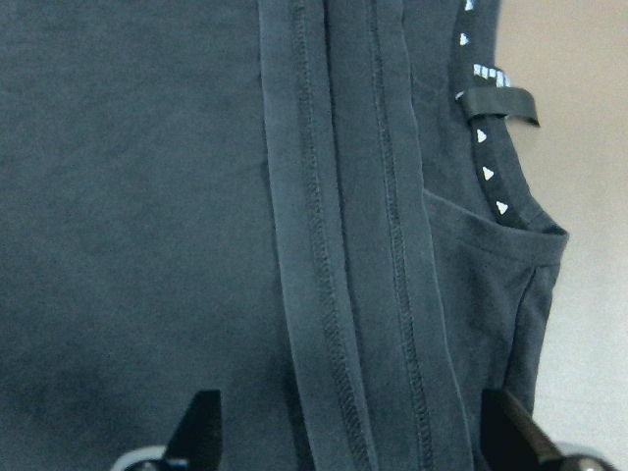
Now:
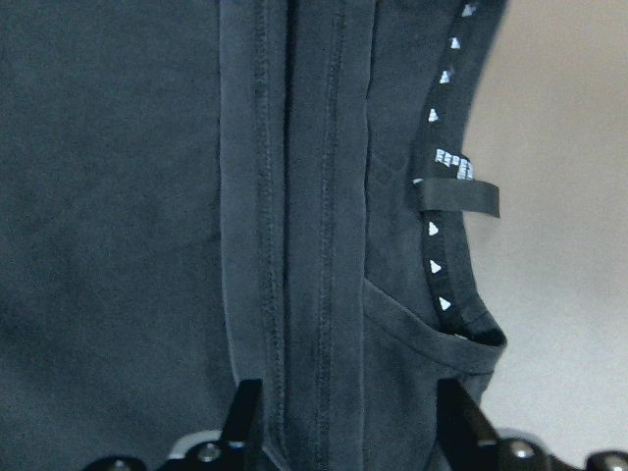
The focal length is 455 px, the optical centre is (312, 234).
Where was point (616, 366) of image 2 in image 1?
out of view
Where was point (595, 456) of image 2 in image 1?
on the gripper
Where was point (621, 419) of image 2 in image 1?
out of view
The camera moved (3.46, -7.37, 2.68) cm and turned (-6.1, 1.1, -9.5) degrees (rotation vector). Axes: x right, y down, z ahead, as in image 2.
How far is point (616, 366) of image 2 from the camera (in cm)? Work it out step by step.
In image 1: out of view, so can't triangulate
Depth by eye ≈ 23.5 cm
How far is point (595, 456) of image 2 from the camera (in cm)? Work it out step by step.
In image 1: it moves with the camera, so can't triangulate
Depth by eye ≈ 10.6 cm
